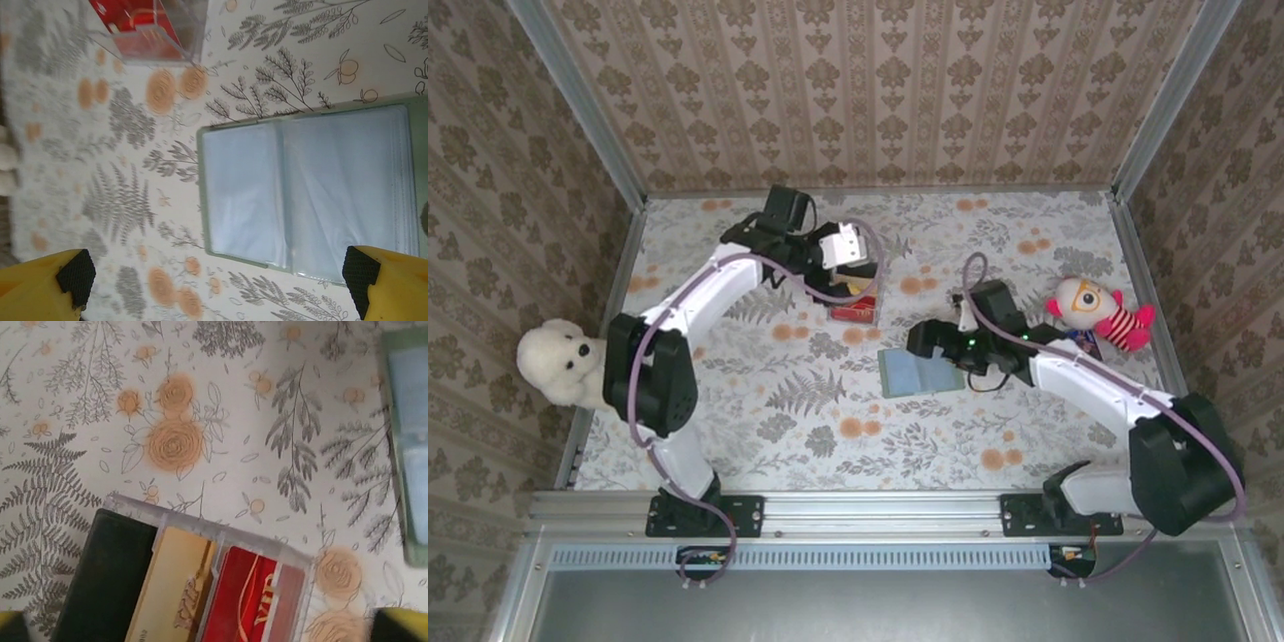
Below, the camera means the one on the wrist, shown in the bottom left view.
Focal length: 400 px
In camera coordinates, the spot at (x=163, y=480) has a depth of 29 centimetres.
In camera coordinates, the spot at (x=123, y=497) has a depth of 29 centimetres.
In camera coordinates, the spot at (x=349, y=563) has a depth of 25 centimetres.
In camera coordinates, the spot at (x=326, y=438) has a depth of 27 centimetres.
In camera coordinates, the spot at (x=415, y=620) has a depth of 8 centimetres.
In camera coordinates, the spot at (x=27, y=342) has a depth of 36 centimetres.
